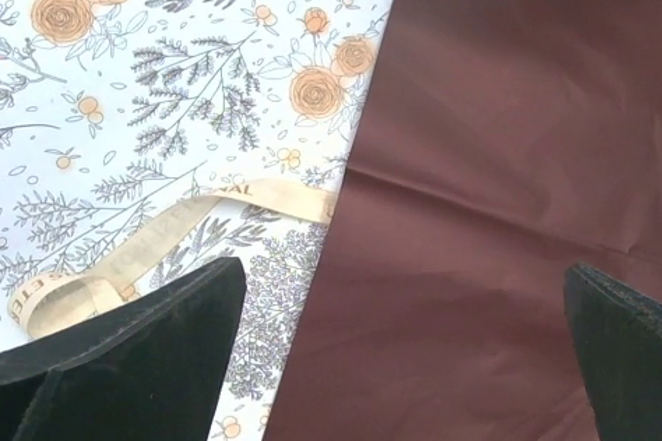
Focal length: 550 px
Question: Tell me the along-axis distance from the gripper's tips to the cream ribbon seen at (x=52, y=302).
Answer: 3.8 inches

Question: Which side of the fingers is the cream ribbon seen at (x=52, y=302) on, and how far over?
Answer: 9.2 inches left

